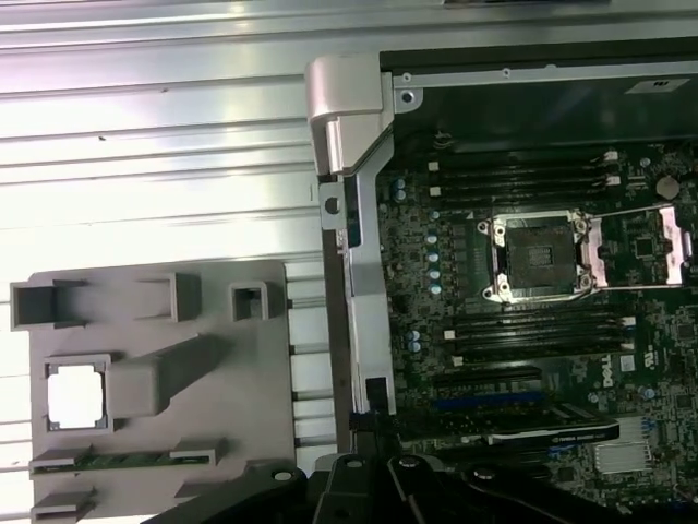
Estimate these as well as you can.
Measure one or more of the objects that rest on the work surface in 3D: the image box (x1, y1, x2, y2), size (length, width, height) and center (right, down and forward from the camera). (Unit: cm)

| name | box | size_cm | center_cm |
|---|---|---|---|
| gray plastic tray | [12, 261, 294, 520] | [21.4, 20.6, 14.5] | [-15.6, 10.3, 29.4] |

